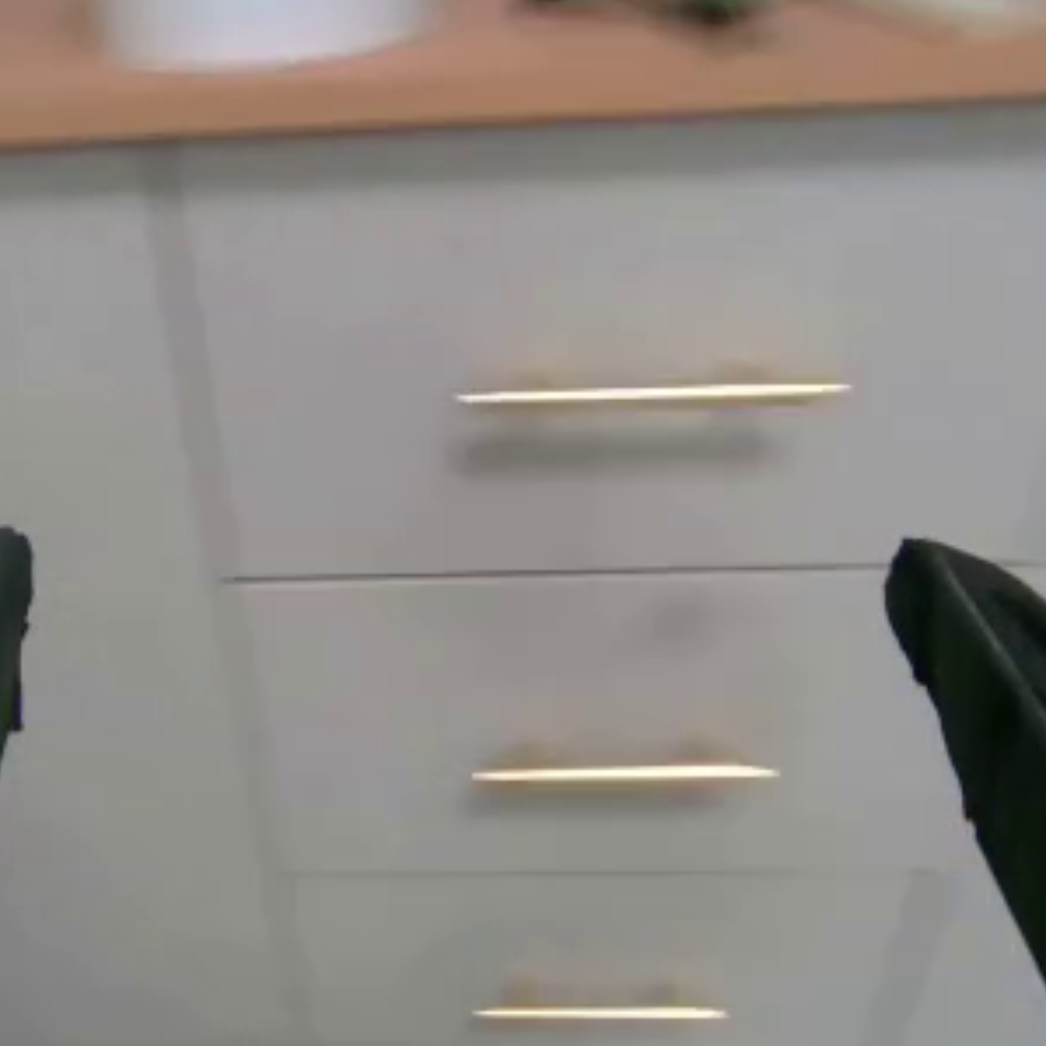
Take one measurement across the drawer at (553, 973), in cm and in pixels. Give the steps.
Real size: about 41.2 cm
Edge pixels: (309, 975), (883, 972)
Apparent size = sqrt((883 - 309)^2 + (975 - 972)^2) = 574 px
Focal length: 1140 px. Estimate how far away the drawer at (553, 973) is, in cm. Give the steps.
Distance = focal length * real size / apparent size = 1140 * 41.2 / 574 = 81.8 cm
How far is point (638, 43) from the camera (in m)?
0.492
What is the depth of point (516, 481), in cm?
57.0
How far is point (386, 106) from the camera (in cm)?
45.3
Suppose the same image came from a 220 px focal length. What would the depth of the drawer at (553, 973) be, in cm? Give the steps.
Distance = focal length * real size / apparent size = 220 * 41.2 / 574 = 15.8 cm
